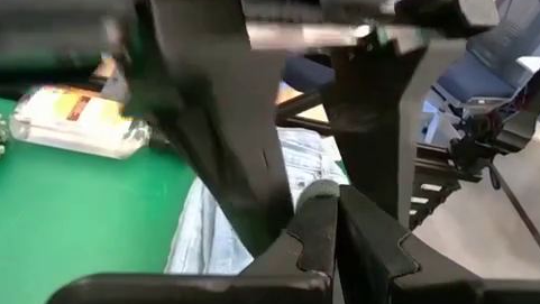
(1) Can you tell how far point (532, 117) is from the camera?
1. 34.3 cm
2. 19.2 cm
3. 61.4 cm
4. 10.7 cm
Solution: 3
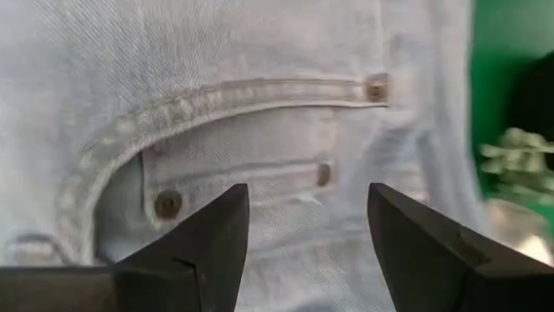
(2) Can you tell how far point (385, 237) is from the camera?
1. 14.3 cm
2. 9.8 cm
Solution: 2
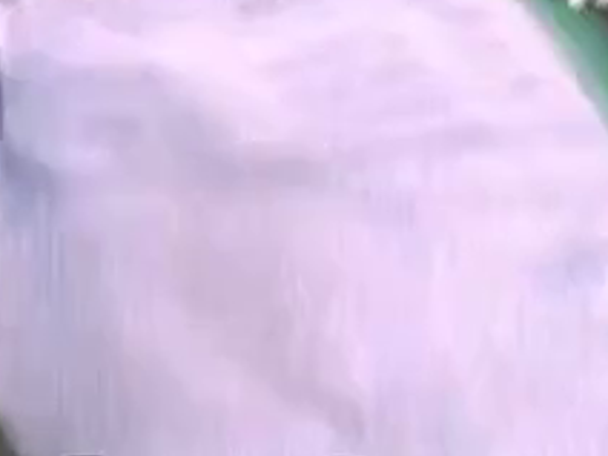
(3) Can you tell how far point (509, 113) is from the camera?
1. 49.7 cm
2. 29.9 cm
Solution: 2
